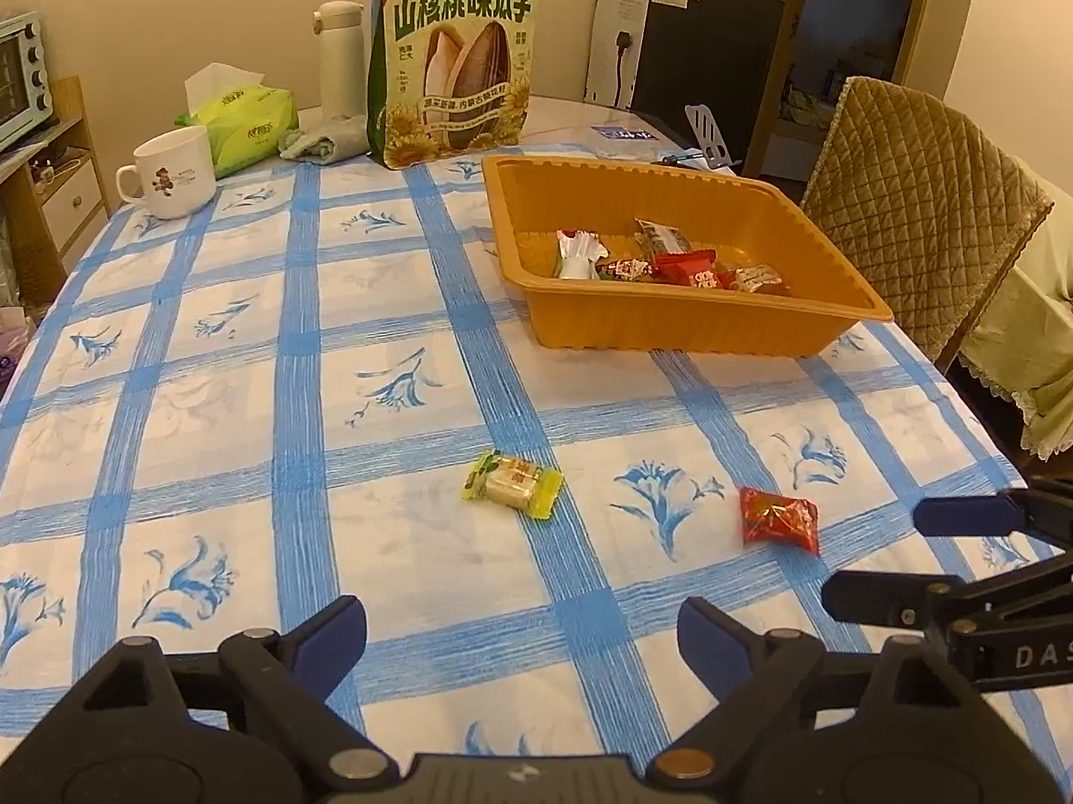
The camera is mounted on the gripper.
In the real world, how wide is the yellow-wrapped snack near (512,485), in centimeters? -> I'd estimate 2.5 centimeters.
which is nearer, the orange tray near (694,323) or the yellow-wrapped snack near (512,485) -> That would be the yellow-wrapped snack.
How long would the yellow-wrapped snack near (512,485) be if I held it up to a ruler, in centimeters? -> About 4.5 centimeters, I think.
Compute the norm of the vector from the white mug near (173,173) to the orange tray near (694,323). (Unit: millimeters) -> Estimated: 509 millimeters.
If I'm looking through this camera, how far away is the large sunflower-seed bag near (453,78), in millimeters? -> Roughly 488 millimeters from the viewpoint.
